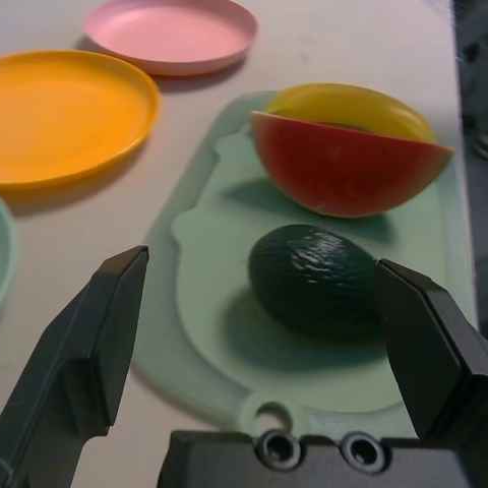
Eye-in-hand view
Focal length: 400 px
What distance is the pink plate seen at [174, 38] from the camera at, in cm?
46
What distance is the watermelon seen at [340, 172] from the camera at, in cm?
23
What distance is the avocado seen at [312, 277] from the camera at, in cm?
18
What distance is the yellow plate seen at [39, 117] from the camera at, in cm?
34
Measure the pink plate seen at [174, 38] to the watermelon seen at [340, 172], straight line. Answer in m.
0.32
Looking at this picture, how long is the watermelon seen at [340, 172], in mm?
98
